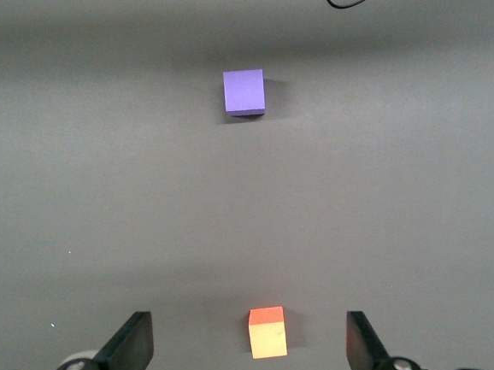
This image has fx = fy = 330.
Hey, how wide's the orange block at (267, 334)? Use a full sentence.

The real-world width of the orange block at (267, 334) is close to 6.3 cm.

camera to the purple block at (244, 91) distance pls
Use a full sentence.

The depth of the purple block at (244, 91) is 51.1 cm.

